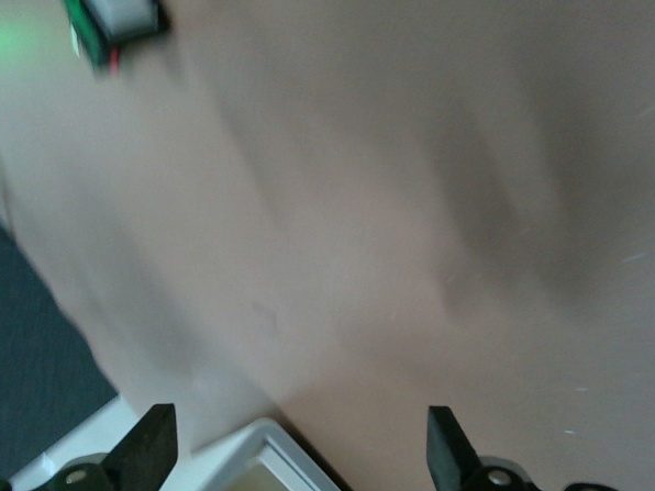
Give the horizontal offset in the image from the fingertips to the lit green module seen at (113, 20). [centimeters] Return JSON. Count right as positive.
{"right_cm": -7.4}
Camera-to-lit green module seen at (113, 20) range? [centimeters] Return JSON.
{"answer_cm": 16.4}
